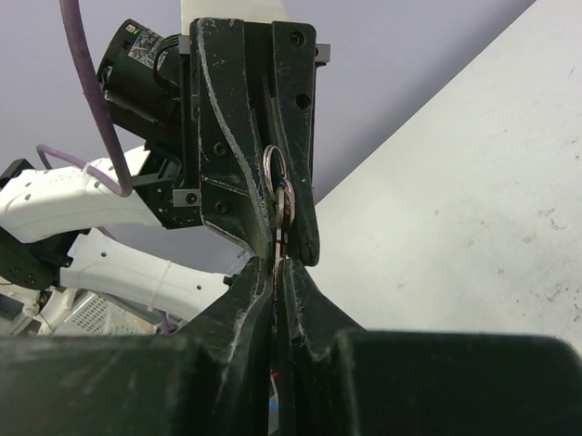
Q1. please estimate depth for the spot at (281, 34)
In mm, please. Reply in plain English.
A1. In this image, the depth of the spot at (281, 34) is roughly 196 mm.

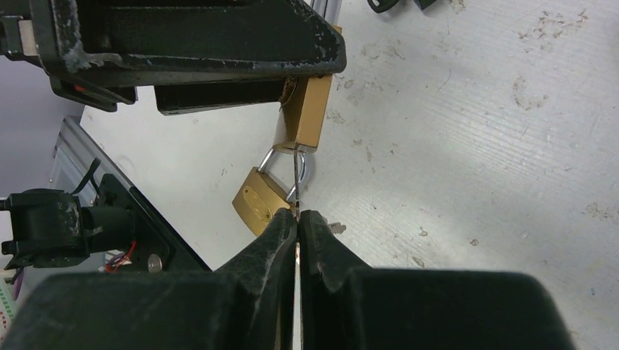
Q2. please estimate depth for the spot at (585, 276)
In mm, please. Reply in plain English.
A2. In this image, the depth of the spot at (585, 276) is roughly 210 mm.

